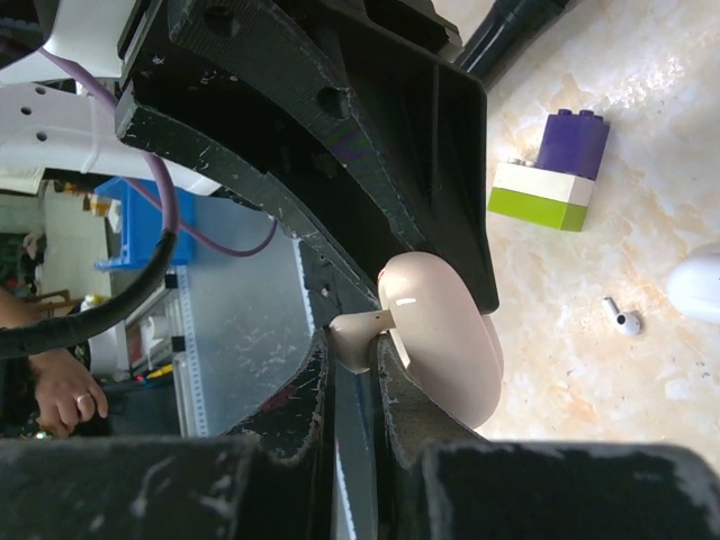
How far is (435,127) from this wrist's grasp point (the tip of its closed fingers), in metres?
0.069

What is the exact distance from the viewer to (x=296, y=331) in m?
0.630

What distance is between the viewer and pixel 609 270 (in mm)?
339

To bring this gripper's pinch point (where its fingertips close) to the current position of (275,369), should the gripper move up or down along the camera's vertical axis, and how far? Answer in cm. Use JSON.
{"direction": "down", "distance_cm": 11.4}

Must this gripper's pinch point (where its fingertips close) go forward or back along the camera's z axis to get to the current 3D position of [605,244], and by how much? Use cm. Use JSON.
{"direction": "forward", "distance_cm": 19.2}

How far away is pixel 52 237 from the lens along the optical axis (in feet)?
16.949

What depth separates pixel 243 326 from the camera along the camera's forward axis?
73.4cm

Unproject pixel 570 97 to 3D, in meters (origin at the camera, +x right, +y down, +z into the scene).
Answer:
(0.159, -0.130, 0.361)

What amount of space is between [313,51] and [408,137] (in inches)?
1.74

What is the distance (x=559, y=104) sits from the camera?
0.367 m

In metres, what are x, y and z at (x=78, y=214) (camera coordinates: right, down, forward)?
(-2.672, -0.528, 4.659)

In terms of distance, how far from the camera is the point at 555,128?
1.099 feet

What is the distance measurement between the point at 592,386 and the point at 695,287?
10.6cm

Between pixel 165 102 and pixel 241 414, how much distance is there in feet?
2.193

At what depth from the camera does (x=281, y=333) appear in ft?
2.147

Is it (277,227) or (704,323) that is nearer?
(704,323)

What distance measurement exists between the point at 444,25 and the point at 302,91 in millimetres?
65

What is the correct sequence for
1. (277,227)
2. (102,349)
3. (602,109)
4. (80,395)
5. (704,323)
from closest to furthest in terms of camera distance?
1. (704,323)
2. (602,109)
3. (277,227)
4. (80,395)
5. (102,349)

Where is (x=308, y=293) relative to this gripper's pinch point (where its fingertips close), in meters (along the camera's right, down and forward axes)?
(-0.063, 0.007, 0.455)

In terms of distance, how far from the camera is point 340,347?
0.430ft

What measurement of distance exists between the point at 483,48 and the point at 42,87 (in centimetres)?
33.3

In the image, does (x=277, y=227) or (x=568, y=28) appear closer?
(x=568, y=28)

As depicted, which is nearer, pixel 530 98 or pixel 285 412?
pixel 285 412

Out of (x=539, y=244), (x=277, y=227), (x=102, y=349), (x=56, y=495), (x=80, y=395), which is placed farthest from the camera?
(x=102, y=349)

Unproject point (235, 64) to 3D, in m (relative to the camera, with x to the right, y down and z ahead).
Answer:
(-0.031, -0.051, 0.121)

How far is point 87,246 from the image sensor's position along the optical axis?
14.494ft

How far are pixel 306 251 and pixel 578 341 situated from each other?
1.144 ft
